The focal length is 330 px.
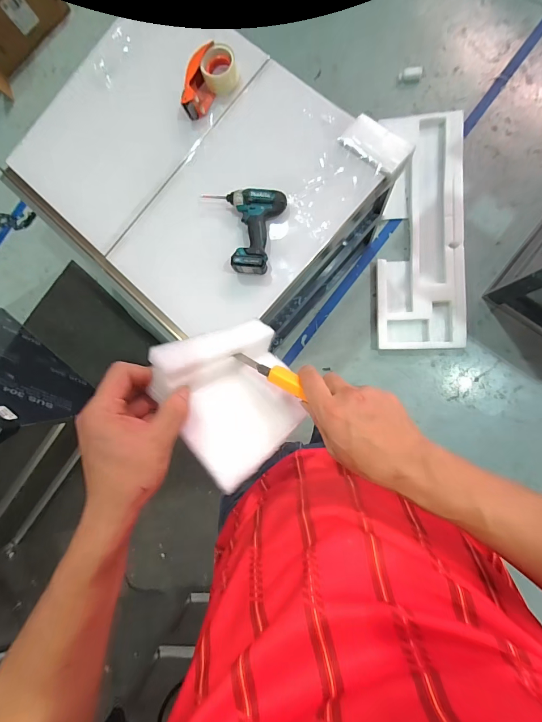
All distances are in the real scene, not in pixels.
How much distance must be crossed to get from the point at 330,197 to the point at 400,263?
61.5cm

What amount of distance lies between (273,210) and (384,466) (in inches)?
26.94

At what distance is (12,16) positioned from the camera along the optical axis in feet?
4.045

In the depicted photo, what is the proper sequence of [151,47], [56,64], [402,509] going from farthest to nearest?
[56,64], [151,47], [402,509]

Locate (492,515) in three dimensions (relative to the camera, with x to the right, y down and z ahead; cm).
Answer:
(18.4, 12.8, 27.4)

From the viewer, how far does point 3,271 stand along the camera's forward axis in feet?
4.903

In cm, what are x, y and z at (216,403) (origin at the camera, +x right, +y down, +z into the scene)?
(-5.9, 4.7, 36.3)

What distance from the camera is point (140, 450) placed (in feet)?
0.941

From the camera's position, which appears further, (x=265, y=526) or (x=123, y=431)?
(x=265, y=526)

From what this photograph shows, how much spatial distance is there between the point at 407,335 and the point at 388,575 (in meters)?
1.144

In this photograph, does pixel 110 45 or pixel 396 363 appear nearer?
pixel 110 45

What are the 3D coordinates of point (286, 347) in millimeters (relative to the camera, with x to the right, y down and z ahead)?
(64, -55, 1365)

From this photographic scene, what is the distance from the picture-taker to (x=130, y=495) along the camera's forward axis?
27.9 centimetres

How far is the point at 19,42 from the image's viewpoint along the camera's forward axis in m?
1.325

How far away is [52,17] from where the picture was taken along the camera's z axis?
4.390 feet

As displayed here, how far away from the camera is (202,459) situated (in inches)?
12.63

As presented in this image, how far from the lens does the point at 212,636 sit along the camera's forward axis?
0.941 ft

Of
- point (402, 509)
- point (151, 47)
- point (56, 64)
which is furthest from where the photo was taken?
point (56, 64)

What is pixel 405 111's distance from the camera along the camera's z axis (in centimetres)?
128.9

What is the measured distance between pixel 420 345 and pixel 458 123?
0.815 m

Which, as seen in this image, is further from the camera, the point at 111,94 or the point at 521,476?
the point at 521,476

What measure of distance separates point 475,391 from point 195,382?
1.258 metres

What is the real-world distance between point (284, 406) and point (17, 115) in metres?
1.903
